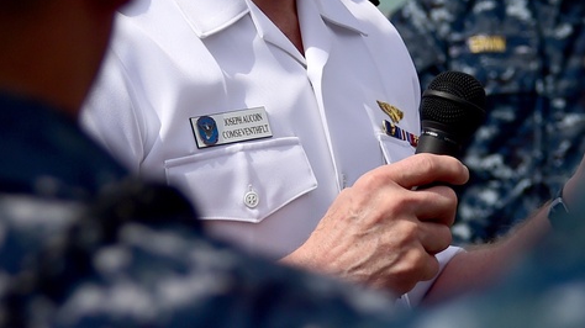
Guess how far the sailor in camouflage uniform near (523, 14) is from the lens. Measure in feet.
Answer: 9.5
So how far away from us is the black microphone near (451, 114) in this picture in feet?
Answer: 6.6
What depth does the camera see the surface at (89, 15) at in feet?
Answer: 4.2
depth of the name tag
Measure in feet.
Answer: 6.2
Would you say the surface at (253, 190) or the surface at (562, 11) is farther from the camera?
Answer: surface at (562, 11)
